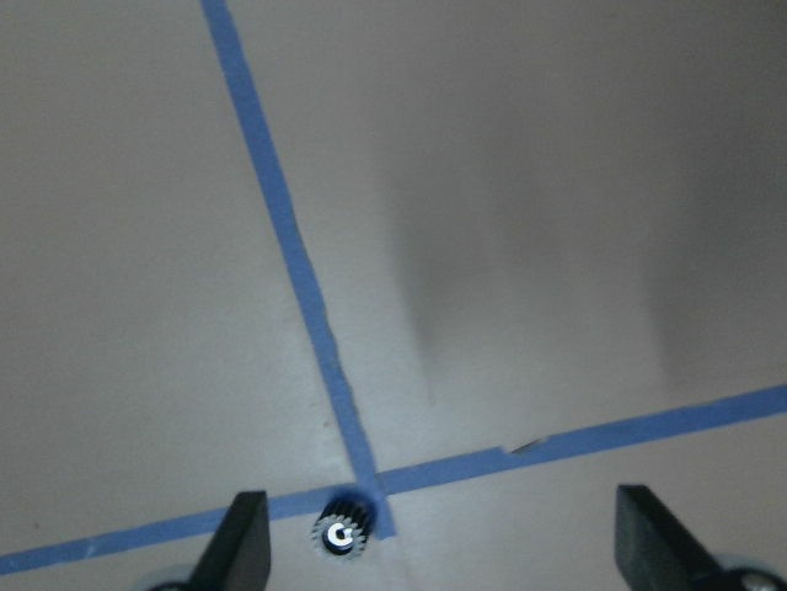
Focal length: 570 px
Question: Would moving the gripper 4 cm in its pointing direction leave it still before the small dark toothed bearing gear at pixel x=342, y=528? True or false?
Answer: True.

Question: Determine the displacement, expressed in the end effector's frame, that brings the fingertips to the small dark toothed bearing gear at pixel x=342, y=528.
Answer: 3.3 cm to the left, 4.2 cm down and 6.2 cm forward.

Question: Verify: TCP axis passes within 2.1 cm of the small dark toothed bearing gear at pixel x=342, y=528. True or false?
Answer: False.

